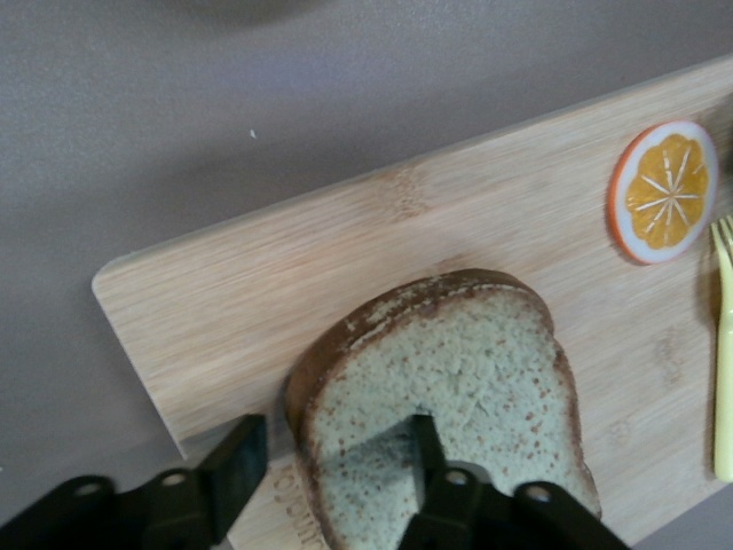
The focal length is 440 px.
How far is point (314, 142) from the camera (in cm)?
14.9
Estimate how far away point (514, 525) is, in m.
0.103
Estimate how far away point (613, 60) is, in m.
0.178
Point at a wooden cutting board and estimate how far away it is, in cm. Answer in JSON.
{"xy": [212, 309], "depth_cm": 14.0}
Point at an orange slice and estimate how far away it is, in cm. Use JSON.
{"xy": [662, 189], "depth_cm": 17.9}
